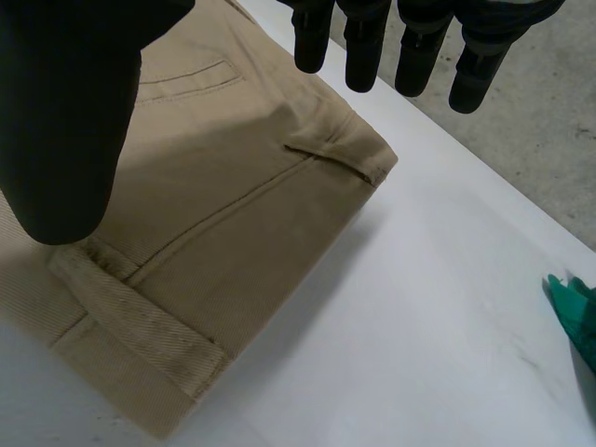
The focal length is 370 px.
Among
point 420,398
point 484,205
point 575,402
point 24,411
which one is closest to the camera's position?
point 24,411

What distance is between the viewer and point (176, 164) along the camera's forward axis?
0.549 feet

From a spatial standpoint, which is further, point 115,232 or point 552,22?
point 552,22

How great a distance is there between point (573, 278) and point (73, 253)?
0.425m

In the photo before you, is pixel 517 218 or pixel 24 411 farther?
pixel 517 218

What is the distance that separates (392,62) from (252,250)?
0.512 metres

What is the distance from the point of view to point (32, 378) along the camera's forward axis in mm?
99

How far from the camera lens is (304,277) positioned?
168 mm

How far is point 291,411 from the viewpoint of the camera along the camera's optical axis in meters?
0.129

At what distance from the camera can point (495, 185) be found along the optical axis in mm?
492

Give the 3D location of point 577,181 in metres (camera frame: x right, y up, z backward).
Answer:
(0.395, 0.055, -0.507)

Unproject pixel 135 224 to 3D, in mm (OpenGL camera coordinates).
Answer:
(-59, -2, -137)

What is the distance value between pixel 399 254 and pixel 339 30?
477 mm

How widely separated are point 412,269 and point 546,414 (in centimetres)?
10.5

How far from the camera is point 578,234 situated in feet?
1.737

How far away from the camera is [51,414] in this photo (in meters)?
0.095

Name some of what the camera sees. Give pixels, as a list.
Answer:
- tan shorts [233,213]

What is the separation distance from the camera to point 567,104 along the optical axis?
0.481m
